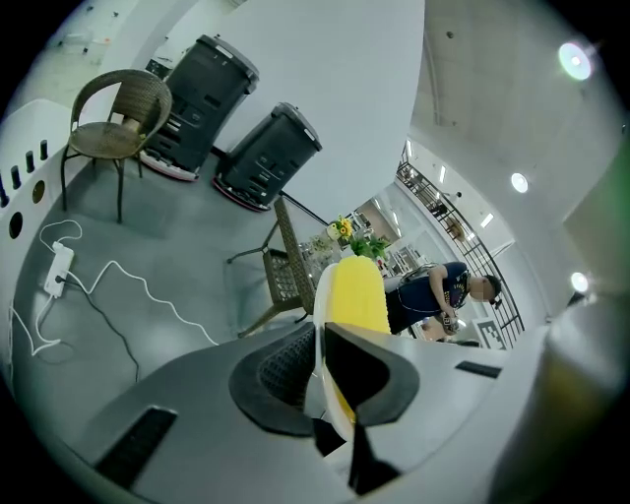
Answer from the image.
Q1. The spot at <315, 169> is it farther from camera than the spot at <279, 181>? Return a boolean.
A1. True

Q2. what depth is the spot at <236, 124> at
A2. About 1.31 meters

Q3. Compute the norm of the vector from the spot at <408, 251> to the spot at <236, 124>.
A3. About 5.37 meters

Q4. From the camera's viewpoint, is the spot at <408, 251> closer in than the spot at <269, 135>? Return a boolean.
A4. False

